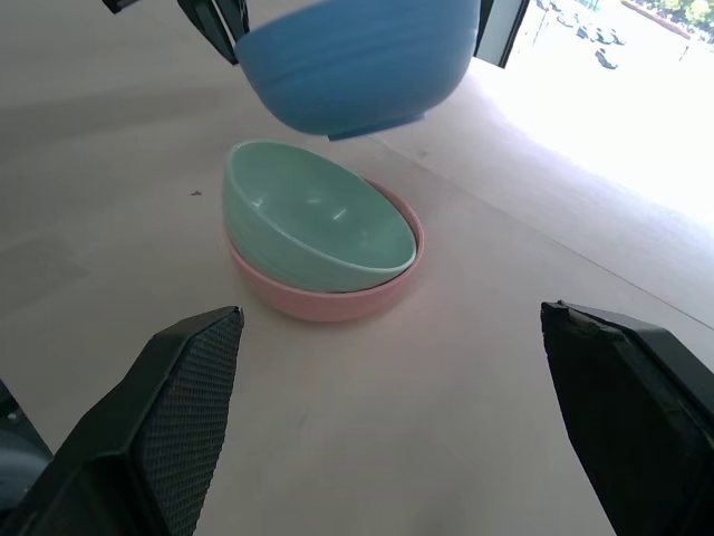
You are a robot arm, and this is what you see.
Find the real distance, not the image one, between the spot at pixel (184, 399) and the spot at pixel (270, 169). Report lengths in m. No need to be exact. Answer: 0.25 m.
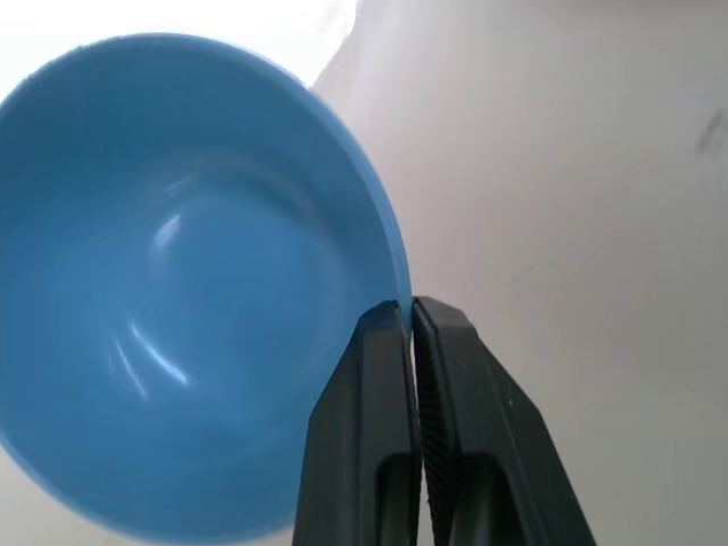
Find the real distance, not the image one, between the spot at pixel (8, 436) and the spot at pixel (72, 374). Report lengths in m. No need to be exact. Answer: 0.02 m.
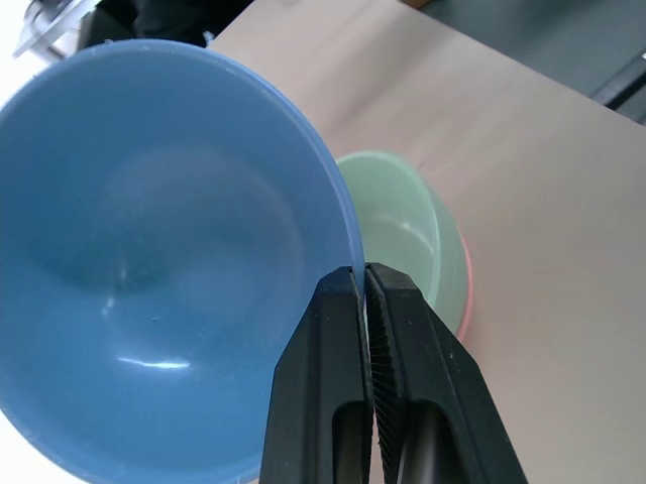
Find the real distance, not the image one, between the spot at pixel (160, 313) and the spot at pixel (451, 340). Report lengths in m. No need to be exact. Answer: 0.11 m.
